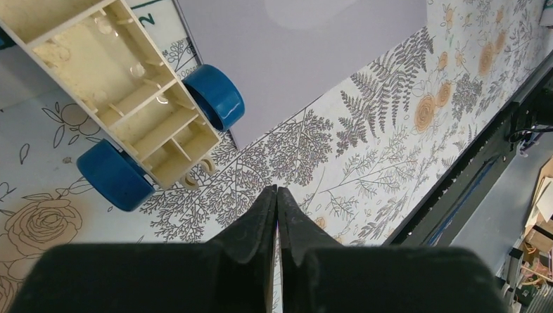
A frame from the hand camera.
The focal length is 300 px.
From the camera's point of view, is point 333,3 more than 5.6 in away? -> yes
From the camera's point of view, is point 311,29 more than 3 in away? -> yes
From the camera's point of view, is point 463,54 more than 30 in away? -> no
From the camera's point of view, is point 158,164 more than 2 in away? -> yes
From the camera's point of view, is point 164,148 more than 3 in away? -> yes
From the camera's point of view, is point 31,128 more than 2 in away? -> yes
